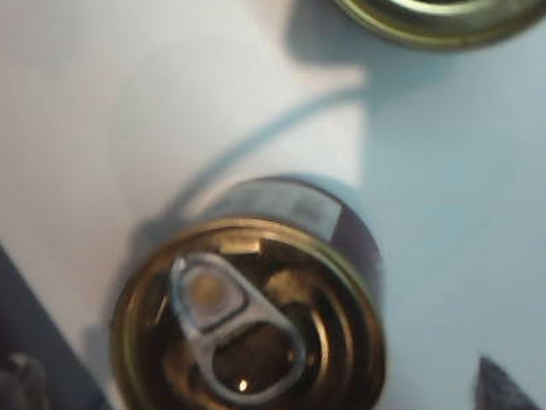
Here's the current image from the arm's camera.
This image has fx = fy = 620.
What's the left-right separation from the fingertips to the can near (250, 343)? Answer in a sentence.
Taken left-right from the claw, the can near (250, 343) is located 5 mm left.
